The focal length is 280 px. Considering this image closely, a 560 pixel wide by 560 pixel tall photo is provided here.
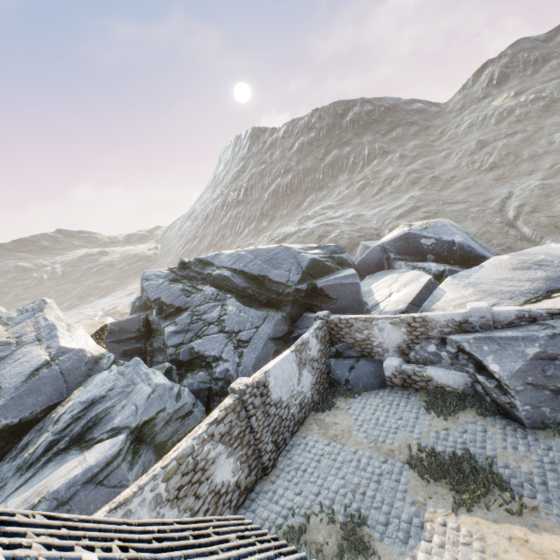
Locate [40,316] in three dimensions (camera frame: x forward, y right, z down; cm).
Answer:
(1631, -1394, 212)

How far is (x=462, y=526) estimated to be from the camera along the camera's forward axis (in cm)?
662

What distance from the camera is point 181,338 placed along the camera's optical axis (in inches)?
576

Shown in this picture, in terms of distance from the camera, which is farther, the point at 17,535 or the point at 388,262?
the point at 388,262

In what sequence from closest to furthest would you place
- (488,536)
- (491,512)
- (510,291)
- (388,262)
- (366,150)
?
1. (488,536)
2. (491,512)
3. (510,291)
4. (388,262)
5. (366,150)

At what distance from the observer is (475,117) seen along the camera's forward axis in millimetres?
65375

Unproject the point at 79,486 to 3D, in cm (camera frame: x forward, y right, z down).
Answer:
(829, -594, 613)

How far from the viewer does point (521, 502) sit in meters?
6.79

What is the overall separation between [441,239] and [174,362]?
1796 centimetres

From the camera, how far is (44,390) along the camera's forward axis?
39.8 ft

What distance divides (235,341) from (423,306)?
9.37 metres

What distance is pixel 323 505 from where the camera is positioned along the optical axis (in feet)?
26.0

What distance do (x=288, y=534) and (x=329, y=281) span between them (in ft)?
36.4

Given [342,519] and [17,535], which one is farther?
[342,519]

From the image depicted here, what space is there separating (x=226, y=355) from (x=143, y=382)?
361 cm

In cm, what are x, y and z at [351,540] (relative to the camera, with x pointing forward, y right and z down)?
(685, 174, 637)

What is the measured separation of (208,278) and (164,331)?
14.4ft

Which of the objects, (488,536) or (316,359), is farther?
(316,359)

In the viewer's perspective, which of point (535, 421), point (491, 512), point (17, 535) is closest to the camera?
point (17, 535)

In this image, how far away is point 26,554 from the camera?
7.45ft

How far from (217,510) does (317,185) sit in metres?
79.0

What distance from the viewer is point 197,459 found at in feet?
24.6

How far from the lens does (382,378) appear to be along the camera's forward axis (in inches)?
491
